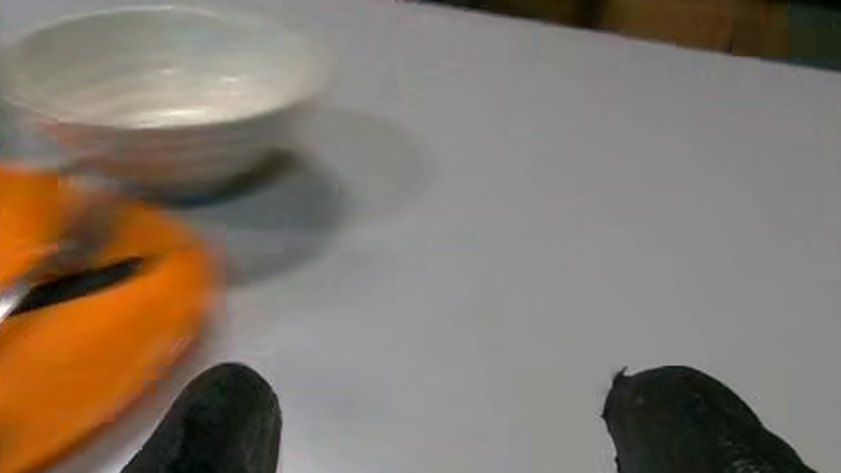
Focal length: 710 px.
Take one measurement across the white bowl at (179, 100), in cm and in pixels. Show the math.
Physical size ≈ 15.0 cm
Endpoints: (6, 72), (295, 119)
Size in the image = sqrt((295 - 6)^2 + (119 - 72)^2) = 293 px
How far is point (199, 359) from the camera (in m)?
0.278
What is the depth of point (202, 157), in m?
0.324
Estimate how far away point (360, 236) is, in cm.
35.3
